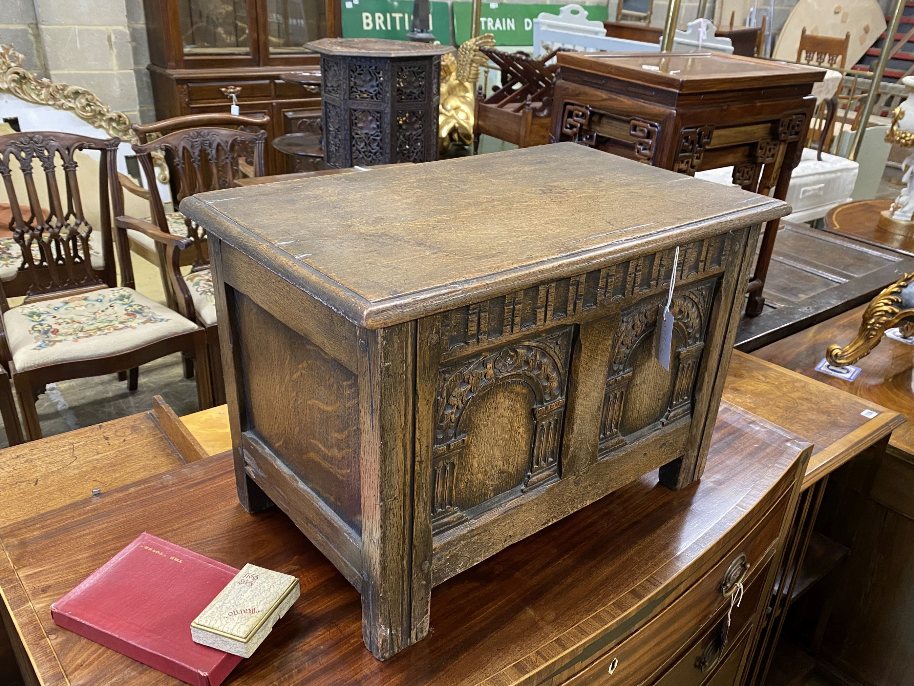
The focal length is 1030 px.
Q: Okay, the paper auction tag on coffer versus the surface at (501,342): which one's closer to the camera?
A: The surface at (501,342), it seems.
Q: Depth to the red book, please.
A: I'd estimate 1.31 m.
Q: Give me the depth of the small printed box.
A: Approximately 1.27 m.
Q: how far between the red book at (152,609) and the small printed box at (246,610)
A: Roughly 0.13 m.
Q: How far is the surface at (346,522) from where the picture was taken?
A: Estimated at 1.32 m.
Q: need distance the paper auction tag on coffer at (663,336) to the surface at (501,342)
A: approx 0.31 m
Q: how far is the surface at (419,460) from the surface at (485,430) in real life
A: It comes to 0.12 m.
